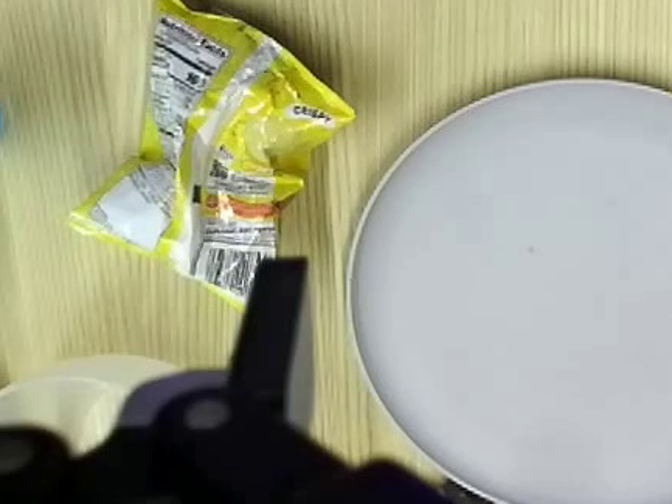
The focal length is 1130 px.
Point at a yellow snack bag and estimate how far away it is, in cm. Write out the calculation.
Pixel: (239, 121)
Endpoints: (163, 259), (262, 35)
Span in the image = √((262 − 163)² + (259 − 35)²) = 245 px
Real span ≈ 13.0 cm
Distance from the camera = focal length × real span ÷ span in the image = 1130 × 13.0 ÷ 245 = 60.0 cm
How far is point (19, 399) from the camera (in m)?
0.649
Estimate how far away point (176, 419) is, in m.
0.110
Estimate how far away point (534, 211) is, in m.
0.621
